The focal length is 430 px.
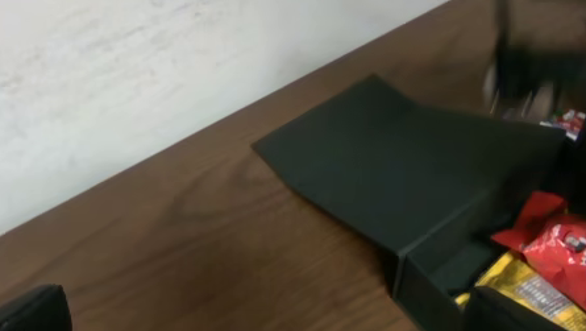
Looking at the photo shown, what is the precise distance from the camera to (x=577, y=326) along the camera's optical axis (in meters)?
0.34

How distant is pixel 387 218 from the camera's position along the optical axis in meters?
0.37

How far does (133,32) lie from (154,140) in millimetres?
148

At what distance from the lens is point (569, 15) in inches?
25.16

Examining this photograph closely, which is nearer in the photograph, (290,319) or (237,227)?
(290,319)

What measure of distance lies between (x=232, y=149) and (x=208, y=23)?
15.4 centimetres

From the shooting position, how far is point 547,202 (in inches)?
16.43

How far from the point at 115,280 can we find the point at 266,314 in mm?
164

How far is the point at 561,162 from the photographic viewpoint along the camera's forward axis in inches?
15.87

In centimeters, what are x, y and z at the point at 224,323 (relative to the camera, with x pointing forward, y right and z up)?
(39.4, -6.4, -14.6)

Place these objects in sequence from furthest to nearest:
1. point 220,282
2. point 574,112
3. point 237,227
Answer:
point 574,112 → point 237,227 → point 220,282

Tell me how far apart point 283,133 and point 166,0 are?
206 millimetres

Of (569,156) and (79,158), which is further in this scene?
(79,158)

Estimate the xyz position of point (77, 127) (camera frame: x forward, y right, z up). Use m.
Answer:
(0.479, -0.252, 0.044)

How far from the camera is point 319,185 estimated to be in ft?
1.48

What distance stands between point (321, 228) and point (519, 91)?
9.27 inches

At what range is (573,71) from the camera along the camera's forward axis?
26.6cm

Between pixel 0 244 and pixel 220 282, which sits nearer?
pixel 220 282

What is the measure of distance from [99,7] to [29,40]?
7.5 centimetres

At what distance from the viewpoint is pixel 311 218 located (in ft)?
1.51

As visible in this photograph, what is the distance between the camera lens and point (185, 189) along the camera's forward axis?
0.50m

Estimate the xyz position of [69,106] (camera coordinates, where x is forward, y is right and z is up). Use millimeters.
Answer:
(459, -251, 66)

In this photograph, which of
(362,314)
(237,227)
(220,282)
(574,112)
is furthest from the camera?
(574,112)
